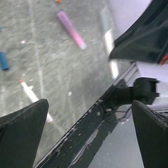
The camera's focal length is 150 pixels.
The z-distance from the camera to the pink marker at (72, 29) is 418 mm.
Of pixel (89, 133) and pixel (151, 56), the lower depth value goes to pixel (151, 56).
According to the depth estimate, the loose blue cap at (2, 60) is 276 mm from the camera.
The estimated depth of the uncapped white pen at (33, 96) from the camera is 311 mm.
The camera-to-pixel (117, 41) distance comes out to 224 mm.
